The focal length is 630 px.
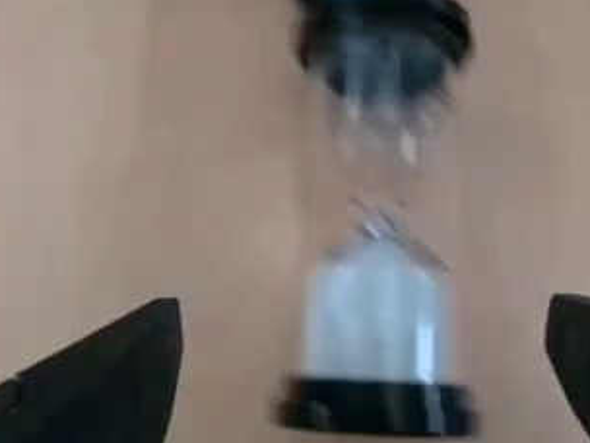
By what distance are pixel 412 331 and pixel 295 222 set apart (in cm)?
4.6

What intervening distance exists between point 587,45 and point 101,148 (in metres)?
0.149

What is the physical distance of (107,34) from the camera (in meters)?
0.191

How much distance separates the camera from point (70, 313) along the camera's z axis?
0.555 ft

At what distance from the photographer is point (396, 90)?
0.178 metres

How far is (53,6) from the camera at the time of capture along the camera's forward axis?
0.637 feet

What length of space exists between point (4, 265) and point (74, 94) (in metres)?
0.053

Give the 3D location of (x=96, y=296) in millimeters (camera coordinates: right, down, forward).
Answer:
(-53, 20, 170)

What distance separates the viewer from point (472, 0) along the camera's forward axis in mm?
195

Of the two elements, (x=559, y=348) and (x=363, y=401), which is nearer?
(x=559, y=348)

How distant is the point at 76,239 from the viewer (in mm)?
175

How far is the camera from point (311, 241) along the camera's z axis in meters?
0.175

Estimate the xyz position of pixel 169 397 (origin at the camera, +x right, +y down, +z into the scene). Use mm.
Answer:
(-20, 28, 101)

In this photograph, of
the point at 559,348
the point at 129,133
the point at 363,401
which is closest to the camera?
the point at 559,348

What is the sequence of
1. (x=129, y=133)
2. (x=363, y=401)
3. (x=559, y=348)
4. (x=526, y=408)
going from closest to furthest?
1. (x=559, y=348)
2. (x=363, y=401)
3. (x=526, y=408)
4. (x=129, y=133)

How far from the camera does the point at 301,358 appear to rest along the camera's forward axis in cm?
16.6

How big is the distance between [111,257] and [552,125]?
13.2cm

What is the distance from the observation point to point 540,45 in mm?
191

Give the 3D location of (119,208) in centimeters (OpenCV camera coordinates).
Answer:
(-4.9, -0.4, 17.7)

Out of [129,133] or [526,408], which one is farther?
[129,133]

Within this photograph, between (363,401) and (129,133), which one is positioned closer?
(363,401)

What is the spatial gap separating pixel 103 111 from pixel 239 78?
4.0 cm

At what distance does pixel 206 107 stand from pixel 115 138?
0.090 feet
